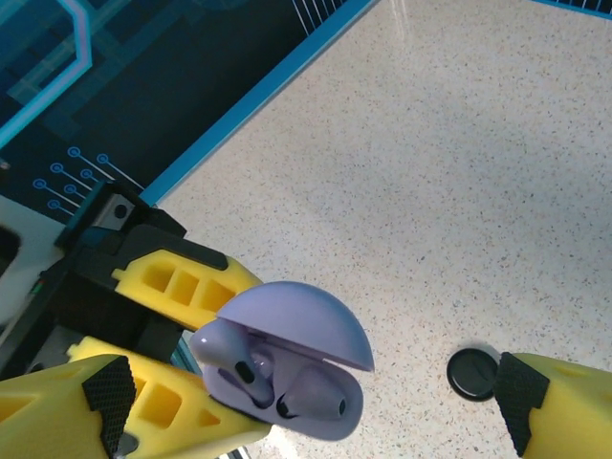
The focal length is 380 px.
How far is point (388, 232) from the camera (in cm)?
47.0
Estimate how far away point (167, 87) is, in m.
0.622
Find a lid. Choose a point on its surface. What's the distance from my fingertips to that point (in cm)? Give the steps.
Where the fingertips would meet: pixel (312, 372), depth ~ 9.3 cm
Lid: pixel (300, 317), depth ~ 9.9 cm
Ahead = object depth - fingertip depth = 9.9 - 9.3 = 0.6 cm
Right of the fingertips ~ -0.3 cm
Down from the fingertips ~ -1.2 cm
Distance = sqrt(ahead**2 + right**2 + down**2) = sqrt(0.6**2 + (-0.3)**2 + (-1.2)**2) = 1.4 cm
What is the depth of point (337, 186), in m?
0.529
